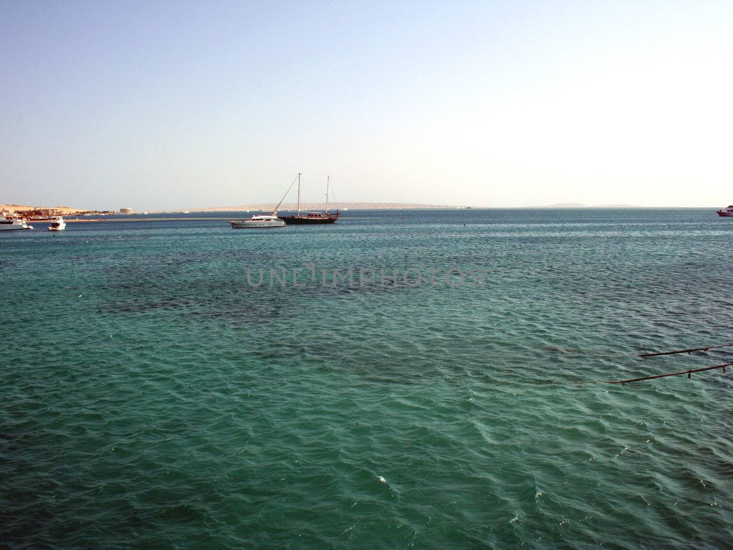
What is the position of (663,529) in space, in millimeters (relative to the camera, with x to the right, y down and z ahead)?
(5407, 4641, 9013)

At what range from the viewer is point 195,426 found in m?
13.5

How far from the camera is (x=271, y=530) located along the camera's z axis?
920 centimetres

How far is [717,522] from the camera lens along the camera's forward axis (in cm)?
917

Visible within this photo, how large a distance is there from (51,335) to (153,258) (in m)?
40.4

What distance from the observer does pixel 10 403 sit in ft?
48.9

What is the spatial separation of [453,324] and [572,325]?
572 centimetres

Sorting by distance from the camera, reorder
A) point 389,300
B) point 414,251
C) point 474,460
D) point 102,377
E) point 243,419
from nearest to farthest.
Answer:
point 474,460, point 243,419, point 102,377, point 389,300, point 414,251

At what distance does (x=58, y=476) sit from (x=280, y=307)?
18971 millimetres

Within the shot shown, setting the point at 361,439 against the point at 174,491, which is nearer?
the point at 174,491

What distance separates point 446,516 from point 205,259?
181ft

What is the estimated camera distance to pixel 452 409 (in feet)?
47.2

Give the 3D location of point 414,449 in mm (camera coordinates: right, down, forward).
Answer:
(1177, 4282, 12114)

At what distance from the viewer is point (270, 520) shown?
9488 millimetres

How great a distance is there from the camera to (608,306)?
94.7 feet

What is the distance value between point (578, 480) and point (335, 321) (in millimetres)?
16204

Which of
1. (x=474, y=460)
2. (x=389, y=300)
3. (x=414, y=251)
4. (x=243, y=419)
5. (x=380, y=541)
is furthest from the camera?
(x=414, y=251)

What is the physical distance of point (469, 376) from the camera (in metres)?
17.1

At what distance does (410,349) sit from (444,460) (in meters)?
8.84

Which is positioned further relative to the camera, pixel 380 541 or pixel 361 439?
pixel 361 439

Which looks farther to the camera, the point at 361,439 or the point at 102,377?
the point at 102,377

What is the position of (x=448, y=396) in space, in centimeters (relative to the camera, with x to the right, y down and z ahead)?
(256, 377, 1535)

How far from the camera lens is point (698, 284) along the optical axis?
36.8 meters
